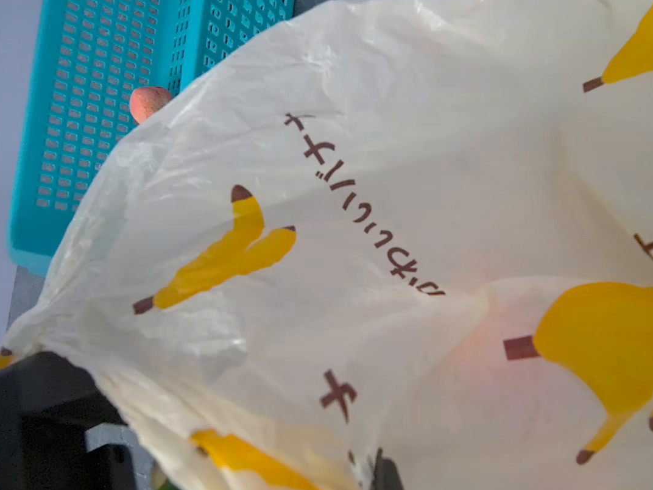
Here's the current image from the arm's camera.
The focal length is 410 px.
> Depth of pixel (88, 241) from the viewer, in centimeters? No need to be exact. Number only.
16
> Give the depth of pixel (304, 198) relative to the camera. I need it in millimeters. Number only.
156
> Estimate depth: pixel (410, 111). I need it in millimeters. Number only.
156
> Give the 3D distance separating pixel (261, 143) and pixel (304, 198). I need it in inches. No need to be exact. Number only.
1
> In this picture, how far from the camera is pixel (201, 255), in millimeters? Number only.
143
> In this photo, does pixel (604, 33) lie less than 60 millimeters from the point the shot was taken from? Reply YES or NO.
NO
